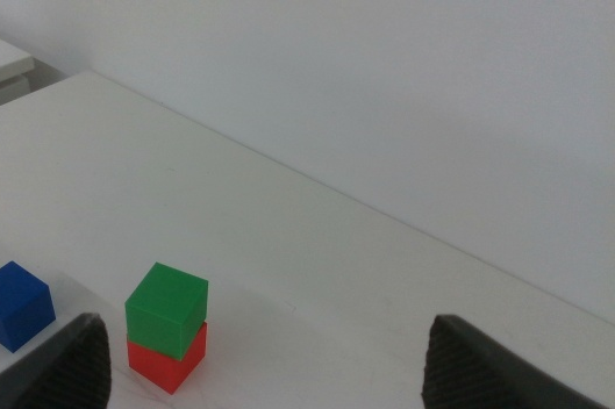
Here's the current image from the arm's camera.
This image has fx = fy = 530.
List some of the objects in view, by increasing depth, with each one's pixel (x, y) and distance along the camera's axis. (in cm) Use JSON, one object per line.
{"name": "green cube", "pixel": [166, 310], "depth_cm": 41.5}
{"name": "red cube", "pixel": [166, 372], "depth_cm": 45.3}

